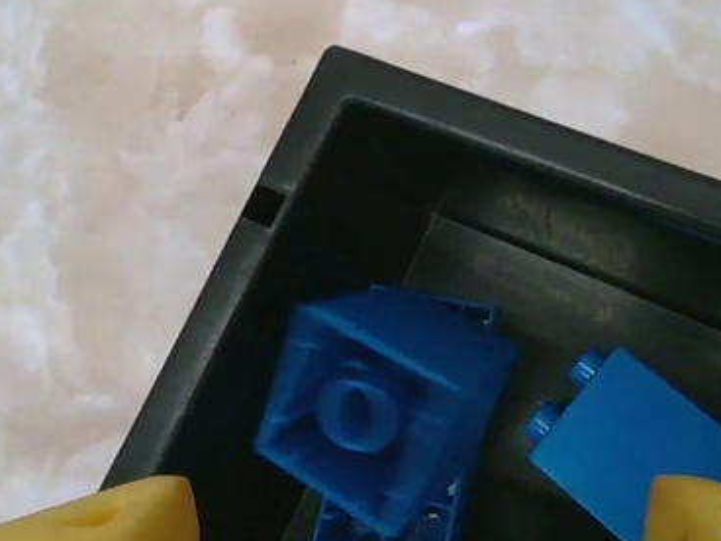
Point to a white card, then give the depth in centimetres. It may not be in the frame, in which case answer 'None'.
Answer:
None
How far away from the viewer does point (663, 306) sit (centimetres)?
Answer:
About 19.3 cm from the camera.
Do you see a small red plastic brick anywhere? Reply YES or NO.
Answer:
NO
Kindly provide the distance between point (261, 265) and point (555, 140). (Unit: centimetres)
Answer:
I get 5.8 cm.
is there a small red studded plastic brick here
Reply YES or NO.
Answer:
NO
